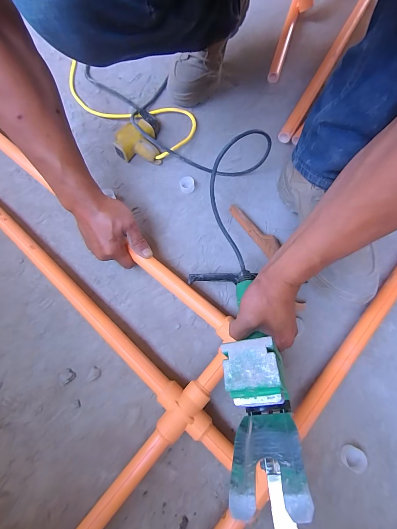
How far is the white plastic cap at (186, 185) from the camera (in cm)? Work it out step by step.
Edges: (187, 176), (187, 194)
True span ≈ 3.5 cm
Span in the image = 194 - 176 = 18 px
Focal length ≈ 270 px
Distance = focal length · true span / span in the image = 270 · 3.5 / 18 = 52.5 cm
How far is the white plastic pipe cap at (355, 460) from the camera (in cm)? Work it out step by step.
Edges: (354, 445), (354, 472)
True span ≈ 3.5 cm
Span in the image = 472 - 445 = 27 px
Distance = focal length · true span / span in the image = 270 · 3.5 / 27 = 35.0 cm
